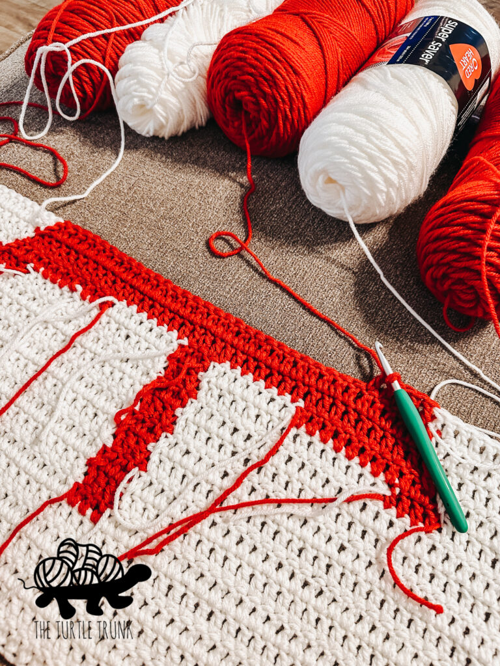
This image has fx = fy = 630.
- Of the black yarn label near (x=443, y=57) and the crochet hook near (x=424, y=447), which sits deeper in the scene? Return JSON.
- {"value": "black yarn label"}
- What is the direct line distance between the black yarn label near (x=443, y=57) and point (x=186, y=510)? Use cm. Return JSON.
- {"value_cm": 39.6}
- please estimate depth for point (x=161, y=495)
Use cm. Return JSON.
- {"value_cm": 41.7}
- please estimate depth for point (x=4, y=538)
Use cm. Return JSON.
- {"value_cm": 40.8}
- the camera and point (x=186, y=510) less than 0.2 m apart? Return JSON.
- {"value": false}
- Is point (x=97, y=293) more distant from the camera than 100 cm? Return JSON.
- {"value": false}
